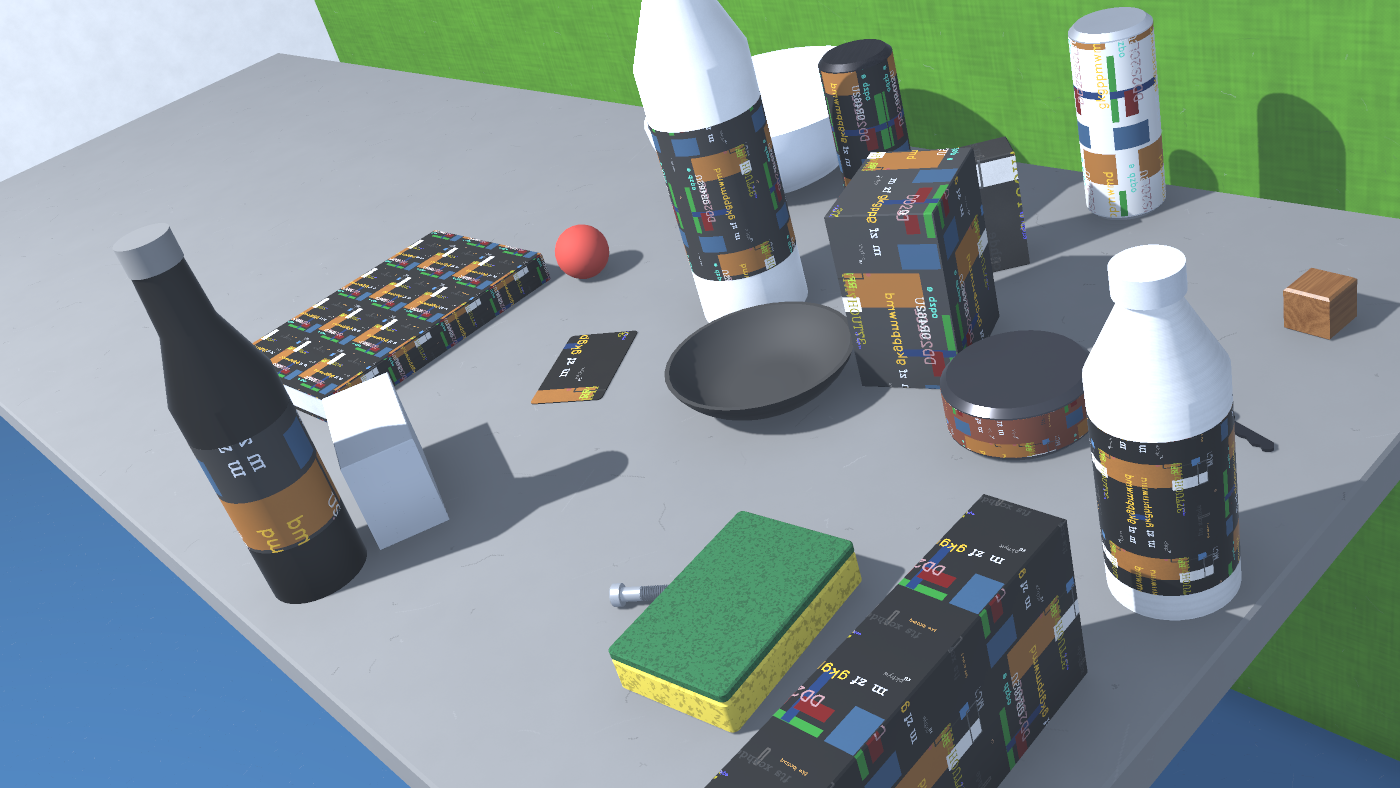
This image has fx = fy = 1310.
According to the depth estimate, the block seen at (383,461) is 30.6 inches from the camera.
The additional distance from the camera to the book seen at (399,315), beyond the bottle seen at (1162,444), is 18.8 inches.
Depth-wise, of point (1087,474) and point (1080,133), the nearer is point (1087,474).
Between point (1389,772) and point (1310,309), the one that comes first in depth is point (1310,309).
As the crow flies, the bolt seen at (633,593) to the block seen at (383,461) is 7.3 inches.
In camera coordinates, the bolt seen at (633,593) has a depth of 27.2 inches.
